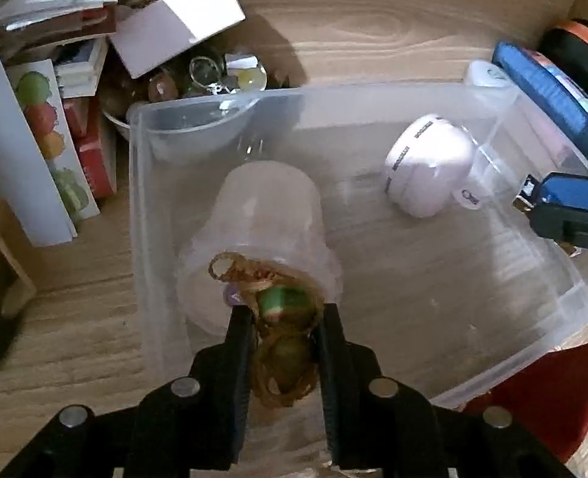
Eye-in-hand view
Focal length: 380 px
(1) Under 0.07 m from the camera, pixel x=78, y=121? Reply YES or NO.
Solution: NO.
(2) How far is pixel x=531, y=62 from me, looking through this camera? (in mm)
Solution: 303 mm.
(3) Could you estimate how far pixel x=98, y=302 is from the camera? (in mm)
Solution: 178 mm.
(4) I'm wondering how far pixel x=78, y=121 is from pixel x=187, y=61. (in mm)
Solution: 73 mm.
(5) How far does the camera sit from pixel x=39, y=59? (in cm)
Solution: 12.5 cm.
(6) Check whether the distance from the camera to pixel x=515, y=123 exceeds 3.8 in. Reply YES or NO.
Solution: YES.
